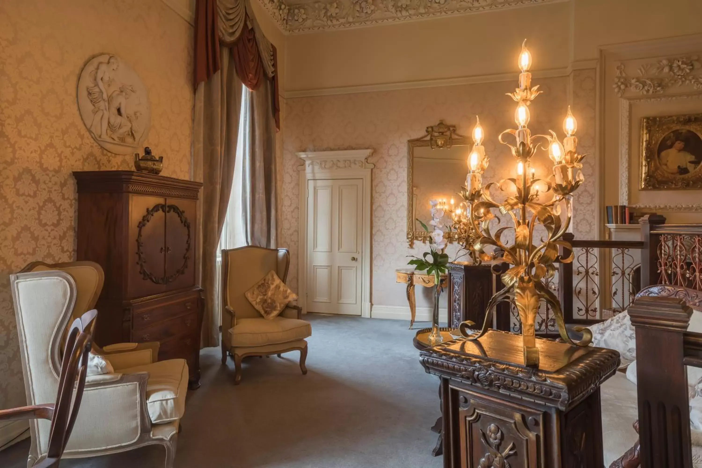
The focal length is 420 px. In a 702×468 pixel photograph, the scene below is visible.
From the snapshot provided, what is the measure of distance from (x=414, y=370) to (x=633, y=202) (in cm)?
380

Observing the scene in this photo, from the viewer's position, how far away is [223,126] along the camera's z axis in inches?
183

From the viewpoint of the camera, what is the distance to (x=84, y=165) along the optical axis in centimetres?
320

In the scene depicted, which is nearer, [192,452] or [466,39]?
[192,452]

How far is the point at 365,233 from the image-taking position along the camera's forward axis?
21.1 ft

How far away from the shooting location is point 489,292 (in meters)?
3.69

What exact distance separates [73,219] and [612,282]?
6.06 m

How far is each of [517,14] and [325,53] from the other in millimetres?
2857

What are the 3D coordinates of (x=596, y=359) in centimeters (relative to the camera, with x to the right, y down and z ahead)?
(53, 27, 92)

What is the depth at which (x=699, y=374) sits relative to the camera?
72.7 inches

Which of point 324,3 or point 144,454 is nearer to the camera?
point 144,454

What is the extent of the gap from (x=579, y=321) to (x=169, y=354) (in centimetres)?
361

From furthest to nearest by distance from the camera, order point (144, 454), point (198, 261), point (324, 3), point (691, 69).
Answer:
point (324, 3) > point (691, 69) > point (198, 261) > point (144, 454)

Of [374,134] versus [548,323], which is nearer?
[548,323]

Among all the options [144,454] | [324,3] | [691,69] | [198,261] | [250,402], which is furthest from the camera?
[324,3]

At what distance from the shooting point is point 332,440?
2.65 meters

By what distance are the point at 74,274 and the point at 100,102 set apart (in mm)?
1627

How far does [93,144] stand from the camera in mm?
3283

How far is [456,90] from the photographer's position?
6145 millimetres

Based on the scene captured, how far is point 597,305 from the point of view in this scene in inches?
222

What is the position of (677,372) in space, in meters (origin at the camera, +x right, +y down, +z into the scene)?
(0.77, 0.33, 1.00)

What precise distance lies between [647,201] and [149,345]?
5.87 meters

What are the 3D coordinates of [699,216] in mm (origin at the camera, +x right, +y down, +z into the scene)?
(4275, -217, 5176)
